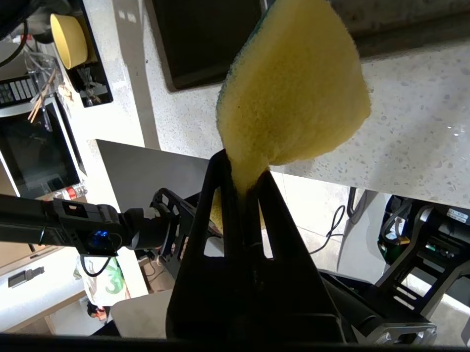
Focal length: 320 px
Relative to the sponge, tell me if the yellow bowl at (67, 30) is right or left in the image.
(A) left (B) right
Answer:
A
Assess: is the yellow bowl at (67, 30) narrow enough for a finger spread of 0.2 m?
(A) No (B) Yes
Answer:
B
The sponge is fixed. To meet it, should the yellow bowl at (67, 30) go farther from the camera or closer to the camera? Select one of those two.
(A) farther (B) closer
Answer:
B
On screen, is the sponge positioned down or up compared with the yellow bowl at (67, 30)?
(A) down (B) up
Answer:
A
